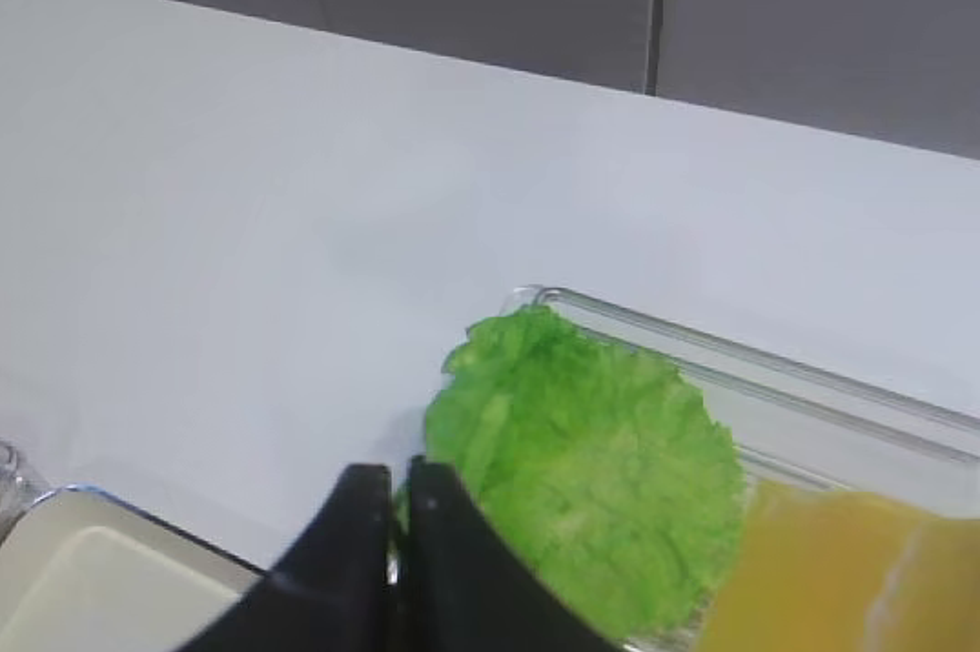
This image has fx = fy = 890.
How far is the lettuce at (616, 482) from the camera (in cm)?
32.7
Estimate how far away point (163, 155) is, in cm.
52.3
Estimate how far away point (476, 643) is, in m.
0.073
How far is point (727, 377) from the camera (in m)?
0.364
